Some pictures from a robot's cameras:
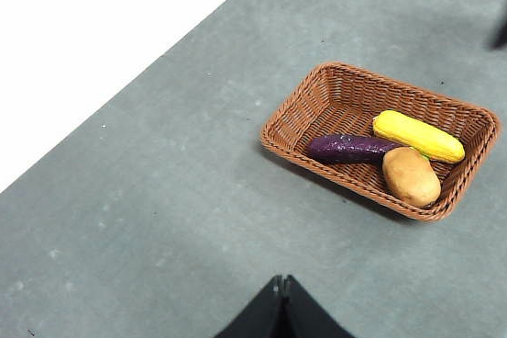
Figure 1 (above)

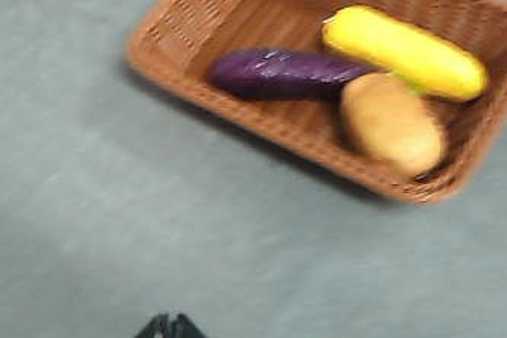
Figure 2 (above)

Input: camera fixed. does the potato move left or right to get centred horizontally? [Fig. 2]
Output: Left
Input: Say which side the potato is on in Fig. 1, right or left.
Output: Right
